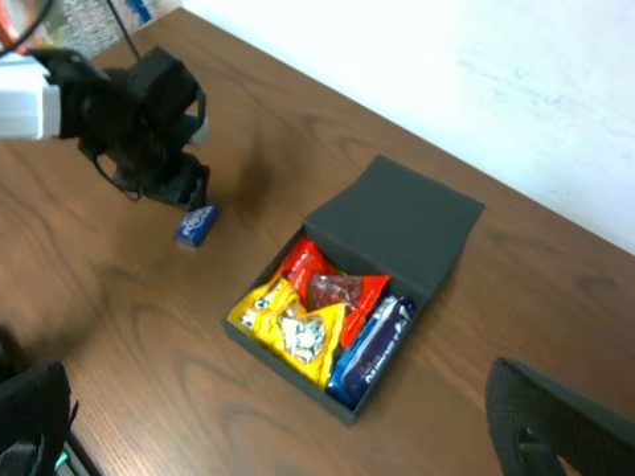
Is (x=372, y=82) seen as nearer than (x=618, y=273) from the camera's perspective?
No

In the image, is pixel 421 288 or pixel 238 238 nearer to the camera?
pixel 421 288

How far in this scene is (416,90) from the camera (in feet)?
2.524

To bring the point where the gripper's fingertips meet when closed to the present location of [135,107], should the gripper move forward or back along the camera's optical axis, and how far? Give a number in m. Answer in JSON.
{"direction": "forward", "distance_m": 0.326}

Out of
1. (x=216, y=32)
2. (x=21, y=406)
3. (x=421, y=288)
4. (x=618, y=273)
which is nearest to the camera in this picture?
(x=21, y=406)

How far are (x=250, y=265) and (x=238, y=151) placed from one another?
0.244 meters

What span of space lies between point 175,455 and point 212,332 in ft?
0.540

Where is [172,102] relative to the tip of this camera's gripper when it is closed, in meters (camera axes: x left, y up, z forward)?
(0.147, 0.182, 0.357)

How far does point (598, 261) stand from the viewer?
2.263ft

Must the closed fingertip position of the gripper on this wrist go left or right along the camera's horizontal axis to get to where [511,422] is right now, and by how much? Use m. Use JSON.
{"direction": "right", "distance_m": 0.048}

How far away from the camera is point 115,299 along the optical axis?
632 millimetres

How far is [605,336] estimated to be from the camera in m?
0.627

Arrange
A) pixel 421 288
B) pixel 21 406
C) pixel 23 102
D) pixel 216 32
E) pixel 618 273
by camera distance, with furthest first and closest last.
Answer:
pixel 216 32 > pixel 618 273 > pixel 421 288 > pixel 23 102 > pixel 21 406

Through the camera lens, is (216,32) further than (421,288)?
Yes

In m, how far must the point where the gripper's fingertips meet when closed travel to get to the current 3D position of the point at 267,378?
0.513

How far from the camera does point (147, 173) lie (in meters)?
0.486

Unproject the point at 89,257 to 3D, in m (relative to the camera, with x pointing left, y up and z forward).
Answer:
(0.375, -0.032, 0.668)

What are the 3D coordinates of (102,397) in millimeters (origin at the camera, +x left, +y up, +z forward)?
(294, -219, 557)

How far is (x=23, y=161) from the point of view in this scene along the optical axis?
775 mm

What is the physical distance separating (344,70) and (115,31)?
23.44 inches

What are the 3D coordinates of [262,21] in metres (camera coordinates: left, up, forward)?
(0.119, 0.465, 0.909)

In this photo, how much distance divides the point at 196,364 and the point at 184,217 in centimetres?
25.4

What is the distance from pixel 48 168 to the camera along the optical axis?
766mm

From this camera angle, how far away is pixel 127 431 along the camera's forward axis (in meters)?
0.536

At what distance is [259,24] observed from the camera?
918 millimetres

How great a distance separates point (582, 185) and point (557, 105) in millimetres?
135

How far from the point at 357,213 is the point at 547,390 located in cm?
59.1
